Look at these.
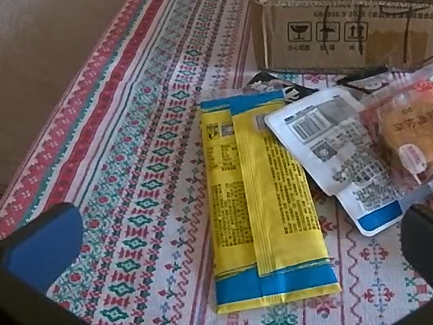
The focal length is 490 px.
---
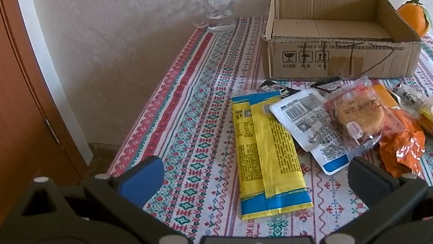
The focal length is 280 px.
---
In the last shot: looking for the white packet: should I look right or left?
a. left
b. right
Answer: b
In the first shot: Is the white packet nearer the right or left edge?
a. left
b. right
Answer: b
